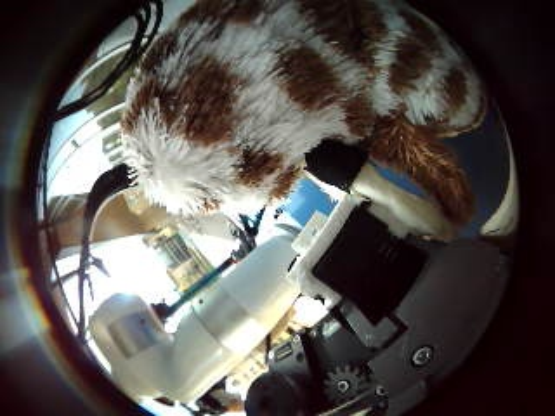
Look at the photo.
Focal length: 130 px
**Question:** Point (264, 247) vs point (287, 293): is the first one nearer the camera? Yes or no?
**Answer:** no

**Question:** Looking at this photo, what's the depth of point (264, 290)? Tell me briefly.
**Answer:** The camera depth at point (264, 290) is 5.5in.

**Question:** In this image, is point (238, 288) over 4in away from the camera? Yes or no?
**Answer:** yes

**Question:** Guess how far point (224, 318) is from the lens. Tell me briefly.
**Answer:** The picture puts point (224, 318) at a depth of 4.2in.

